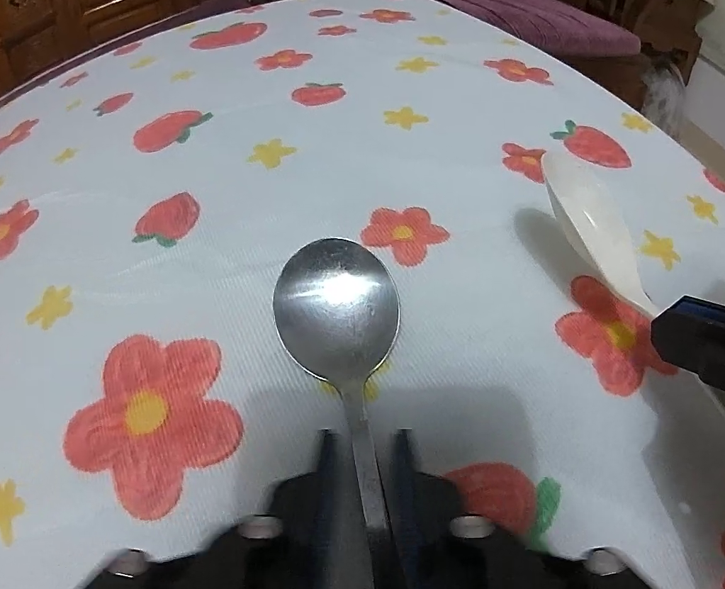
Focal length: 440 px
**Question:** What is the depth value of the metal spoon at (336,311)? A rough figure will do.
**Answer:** 143 millimetres

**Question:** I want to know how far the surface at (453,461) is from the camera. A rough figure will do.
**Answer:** 124 millimetres

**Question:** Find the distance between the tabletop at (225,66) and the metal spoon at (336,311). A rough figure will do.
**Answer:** 276 millimetres

